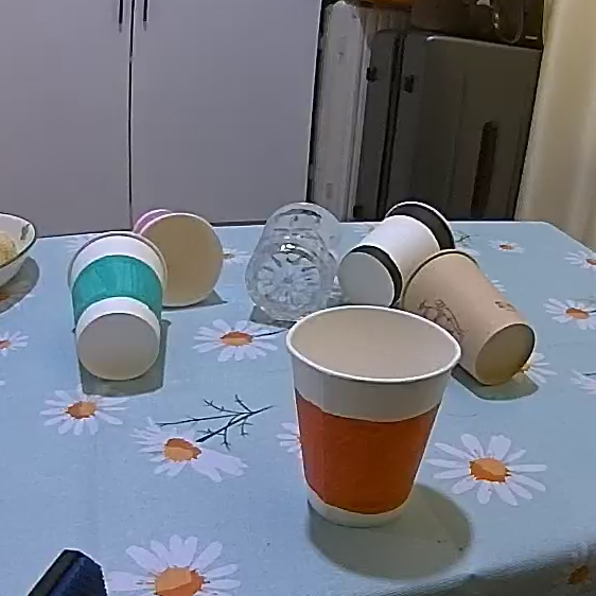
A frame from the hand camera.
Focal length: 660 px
1. If someone meant to list the teal-banded cup at (116,281) and the beige paper cup at (447,291) from right to left but mistakenly went left to right, which would they name first, the beige paper cup at (447,291) or the teal-banded cup at (116,281)?
[A] the beige paper cup
[B] the teal-banded cup
[B]
2. If I push the beige paper cup at (447,291) from its left side, will it move away from the centre or toward the centre of the photo?
[A] toward the centre
[B] away from the centre
[B]
3. If the teal-banded cup at (116,281) were pushed directly toward the centre of the photo, which way would it move in the image, right or left?
[A] left
[B] right
[B]
